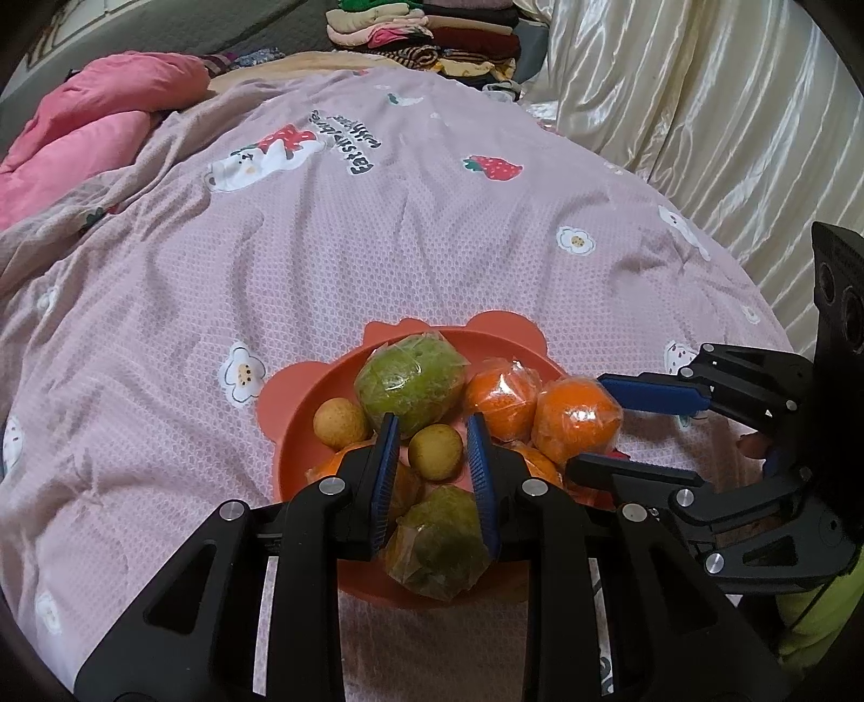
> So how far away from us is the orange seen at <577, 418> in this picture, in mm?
124 millimeters
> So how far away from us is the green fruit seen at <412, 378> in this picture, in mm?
142 millimeters
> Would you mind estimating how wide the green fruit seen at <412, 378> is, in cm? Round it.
5 centimeters
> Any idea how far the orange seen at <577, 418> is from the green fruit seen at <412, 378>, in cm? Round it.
7 centimeters
